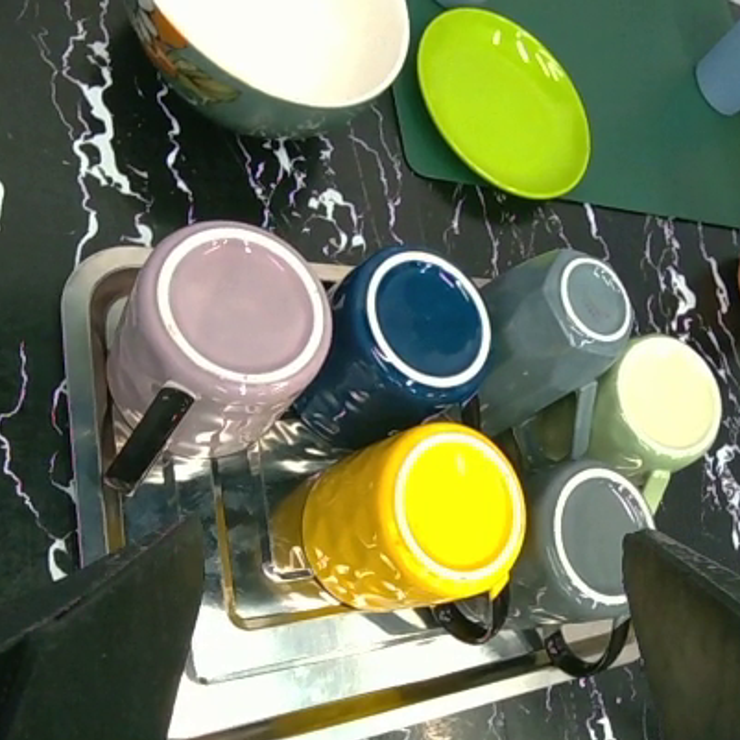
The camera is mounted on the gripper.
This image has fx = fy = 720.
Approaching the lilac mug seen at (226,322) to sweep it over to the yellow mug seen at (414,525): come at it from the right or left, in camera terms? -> Left.
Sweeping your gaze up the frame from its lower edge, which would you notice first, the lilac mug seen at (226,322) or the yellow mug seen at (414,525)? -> The yellow mug.
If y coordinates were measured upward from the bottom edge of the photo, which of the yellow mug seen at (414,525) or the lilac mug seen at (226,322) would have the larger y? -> The lilac mug.
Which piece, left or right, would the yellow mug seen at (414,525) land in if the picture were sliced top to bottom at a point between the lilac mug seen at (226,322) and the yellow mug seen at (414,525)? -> Right.
